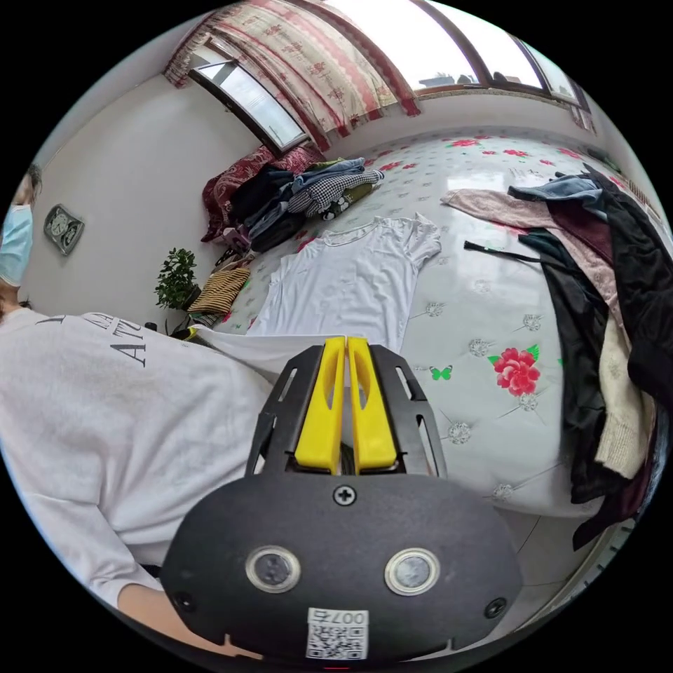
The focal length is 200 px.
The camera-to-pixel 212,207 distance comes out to 123.3 centimetres.
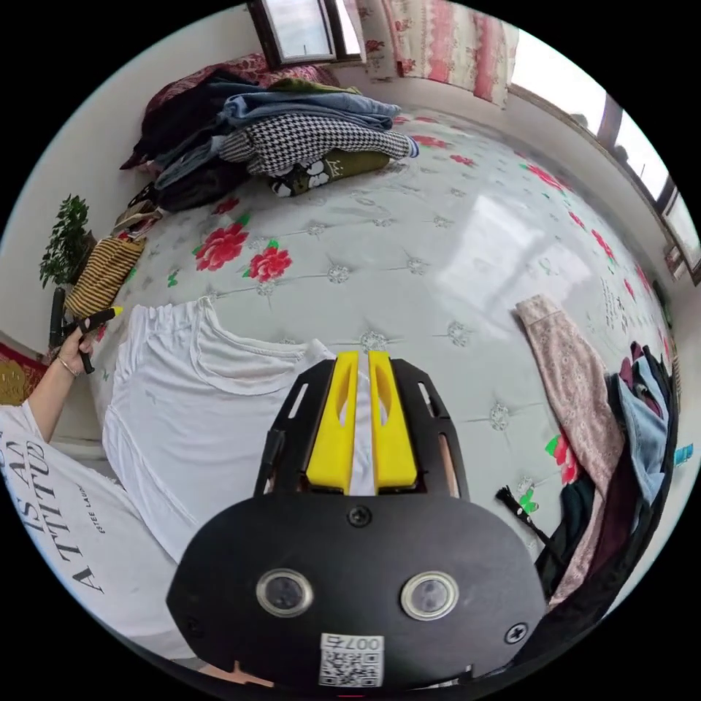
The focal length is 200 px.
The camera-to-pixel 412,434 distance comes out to 7.0 centimetres.
